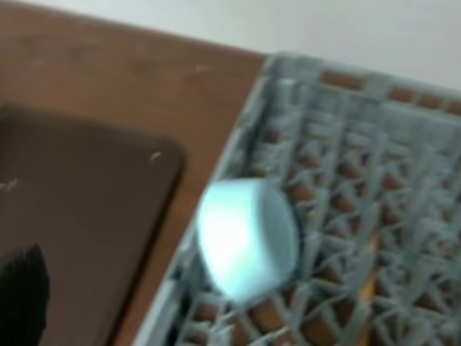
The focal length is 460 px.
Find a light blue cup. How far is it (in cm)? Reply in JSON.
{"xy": [247, 222], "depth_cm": 38.8}
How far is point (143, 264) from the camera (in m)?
0.480
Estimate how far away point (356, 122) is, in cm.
64.8
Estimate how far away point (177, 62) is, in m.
0.745
